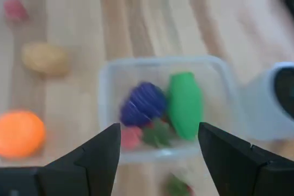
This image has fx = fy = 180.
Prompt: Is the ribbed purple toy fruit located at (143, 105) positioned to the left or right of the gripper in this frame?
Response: left

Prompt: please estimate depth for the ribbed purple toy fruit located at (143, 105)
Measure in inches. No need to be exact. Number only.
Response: 8

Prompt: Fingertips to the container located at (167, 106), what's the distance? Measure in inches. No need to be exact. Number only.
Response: 5

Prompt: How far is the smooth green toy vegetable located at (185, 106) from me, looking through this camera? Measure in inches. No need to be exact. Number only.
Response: 9

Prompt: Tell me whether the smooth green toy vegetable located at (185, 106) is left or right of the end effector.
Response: right

